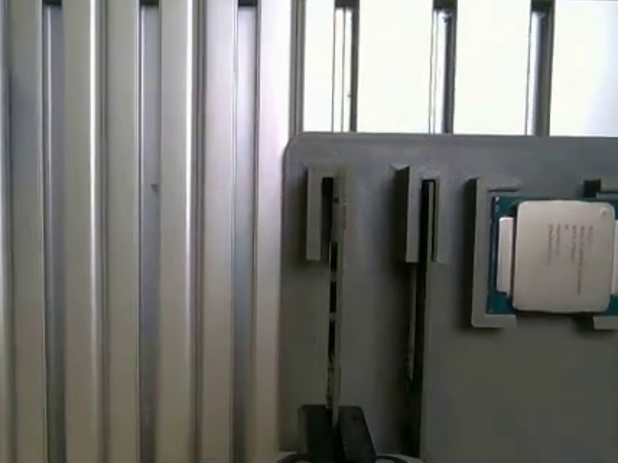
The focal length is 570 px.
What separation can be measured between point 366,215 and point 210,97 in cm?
8.0

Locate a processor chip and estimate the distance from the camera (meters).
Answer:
(560, 254), 0.217 meters

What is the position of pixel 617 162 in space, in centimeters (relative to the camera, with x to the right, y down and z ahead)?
(12.2, -2.7, 23.1)

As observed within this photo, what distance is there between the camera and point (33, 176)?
0.760 ft

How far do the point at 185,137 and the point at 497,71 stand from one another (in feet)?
0.426

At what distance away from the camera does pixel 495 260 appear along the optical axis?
0.718ft

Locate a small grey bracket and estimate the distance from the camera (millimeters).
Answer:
(319,215), 211 millimeters

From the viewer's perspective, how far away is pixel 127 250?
0.233 meters

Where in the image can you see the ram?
(331,318)

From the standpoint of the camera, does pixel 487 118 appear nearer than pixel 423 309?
No

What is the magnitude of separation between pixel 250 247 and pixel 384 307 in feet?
0.197

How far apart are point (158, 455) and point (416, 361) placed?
11.6cm

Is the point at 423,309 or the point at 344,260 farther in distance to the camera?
the point at 344,260

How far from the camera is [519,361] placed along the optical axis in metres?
0.231

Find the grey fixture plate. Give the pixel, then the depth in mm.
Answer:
(543,395), 232 mm

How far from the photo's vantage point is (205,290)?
0.234m

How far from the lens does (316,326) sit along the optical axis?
0.757 ft

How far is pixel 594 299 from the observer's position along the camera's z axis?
218 millimetres

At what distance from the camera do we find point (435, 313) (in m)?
0.229

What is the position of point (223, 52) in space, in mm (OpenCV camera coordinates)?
(-35, -73, 233)
